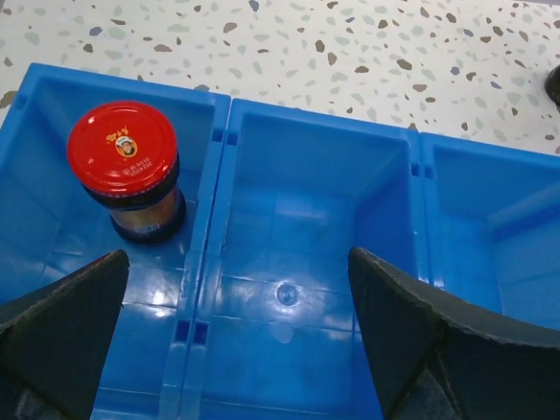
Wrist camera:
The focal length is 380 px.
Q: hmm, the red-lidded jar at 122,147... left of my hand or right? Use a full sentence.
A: With respect to the fingers, the red-lidded jar at 122,147 is located on the left.
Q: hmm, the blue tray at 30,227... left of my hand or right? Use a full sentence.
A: With respect to the fingers, the blue tray at 30,227 is located on the left.
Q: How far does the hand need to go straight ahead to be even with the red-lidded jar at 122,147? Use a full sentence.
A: Ignoring sideways offset, the red-lidded jar at 122,147 is ahead of the fingertips along the gripper's pointing direction by 3.7 inches.
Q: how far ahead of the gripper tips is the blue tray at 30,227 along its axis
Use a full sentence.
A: For the fingertips to be even with the blue tray at 30,227, the arm must advance 3.6 inches.
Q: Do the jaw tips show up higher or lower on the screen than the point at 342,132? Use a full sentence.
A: In the 2D image, the jaw tips appear lower than the point at 342,132.
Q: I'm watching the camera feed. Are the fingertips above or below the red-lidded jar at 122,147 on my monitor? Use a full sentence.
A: In the image, the fingertips are below the red-lidded jar at 122,147.
